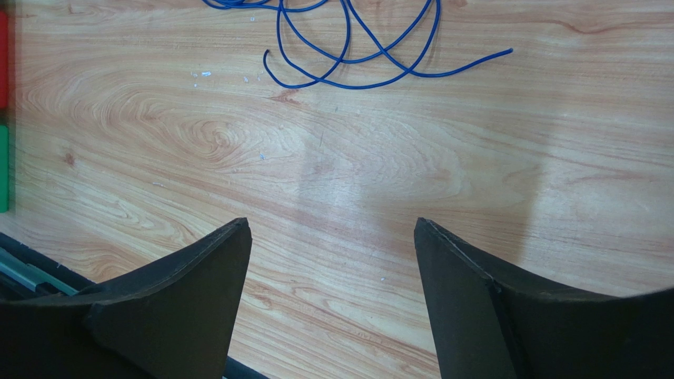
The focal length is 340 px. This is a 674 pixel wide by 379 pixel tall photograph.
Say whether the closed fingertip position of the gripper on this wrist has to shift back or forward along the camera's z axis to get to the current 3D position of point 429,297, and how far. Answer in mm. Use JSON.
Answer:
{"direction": "back", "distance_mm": 23}

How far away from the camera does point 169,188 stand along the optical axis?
27.9 cm

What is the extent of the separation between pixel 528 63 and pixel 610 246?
3.69 inches

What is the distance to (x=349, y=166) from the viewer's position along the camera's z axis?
20.8 centimetres

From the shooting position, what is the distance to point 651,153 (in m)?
0.146

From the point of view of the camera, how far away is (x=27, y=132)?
36.8 centimetres

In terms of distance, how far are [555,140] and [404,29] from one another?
0.319 ft

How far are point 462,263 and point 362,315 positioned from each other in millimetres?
134

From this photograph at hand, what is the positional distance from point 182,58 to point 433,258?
9.50 inches

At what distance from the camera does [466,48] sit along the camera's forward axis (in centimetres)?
17.5

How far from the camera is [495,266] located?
89 millimetres

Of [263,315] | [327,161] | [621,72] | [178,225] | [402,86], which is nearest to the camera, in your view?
[621,72]

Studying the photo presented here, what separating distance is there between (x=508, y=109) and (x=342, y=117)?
0.299 ft

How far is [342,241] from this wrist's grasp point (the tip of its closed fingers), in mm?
67

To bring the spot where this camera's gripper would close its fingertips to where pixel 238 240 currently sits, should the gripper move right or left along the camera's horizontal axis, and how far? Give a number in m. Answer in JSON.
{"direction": "left", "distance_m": 0.036}

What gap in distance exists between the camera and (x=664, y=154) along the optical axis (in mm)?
145

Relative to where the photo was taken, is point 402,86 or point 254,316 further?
point 254,316

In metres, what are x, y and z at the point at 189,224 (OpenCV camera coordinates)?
(-0.115, 0.029, 0.272)

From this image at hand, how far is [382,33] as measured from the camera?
19.3cm

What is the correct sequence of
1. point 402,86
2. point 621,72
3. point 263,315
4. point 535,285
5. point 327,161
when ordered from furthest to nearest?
point 263,315
point 327,161
point 402,86
point 621,72
point 535,285

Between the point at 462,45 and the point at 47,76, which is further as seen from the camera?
the point at 47,76

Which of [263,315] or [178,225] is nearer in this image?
[263,315]

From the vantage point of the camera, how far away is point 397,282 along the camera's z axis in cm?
20.1

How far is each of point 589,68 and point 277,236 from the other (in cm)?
19.7

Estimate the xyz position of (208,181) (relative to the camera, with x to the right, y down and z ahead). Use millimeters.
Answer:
(-95, -5, 259)

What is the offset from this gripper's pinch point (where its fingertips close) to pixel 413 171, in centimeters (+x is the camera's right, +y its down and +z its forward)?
(4.6, -2.7, 4.2)

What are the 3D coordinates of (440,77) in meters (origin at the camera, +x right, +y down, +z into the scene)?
(0.058, -0.060, 0.181)
